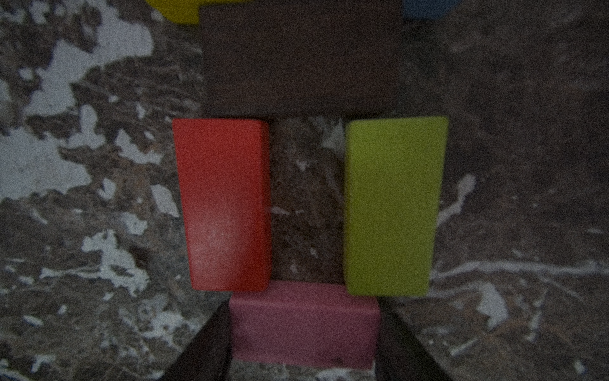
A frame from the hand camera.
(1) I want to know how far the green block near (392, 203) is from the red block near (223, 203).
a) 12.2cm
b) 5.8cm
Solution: b
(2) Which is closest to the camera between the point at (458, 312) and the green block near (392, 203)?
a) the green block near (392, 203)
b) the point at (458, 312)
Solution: a
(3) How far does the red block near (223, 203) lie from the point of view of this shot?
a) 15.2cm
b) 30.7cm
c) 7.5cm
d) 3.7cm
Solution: c
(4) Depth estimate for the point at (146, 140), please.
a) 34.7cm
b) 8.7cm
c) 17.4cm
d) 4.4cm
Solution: b
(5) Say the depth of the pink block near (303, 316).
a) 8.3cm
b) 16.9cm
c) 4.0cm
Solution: a
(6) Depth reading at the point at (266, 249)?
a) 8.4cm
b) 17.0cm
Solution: a
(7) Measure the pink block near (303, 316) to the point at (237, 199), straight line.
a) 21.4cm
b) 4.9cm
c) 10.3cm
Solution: b
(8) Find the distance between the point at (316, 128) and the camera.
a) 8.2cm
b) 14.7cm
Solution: a
